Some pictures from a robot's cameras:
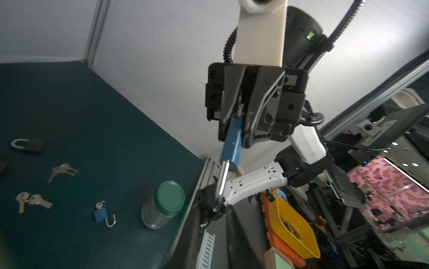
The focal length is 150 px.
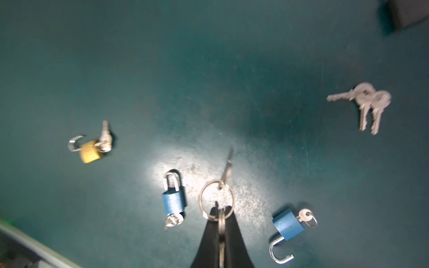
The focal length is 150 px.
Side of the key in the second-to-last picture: left.
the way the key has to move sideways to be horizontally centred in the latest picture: left.
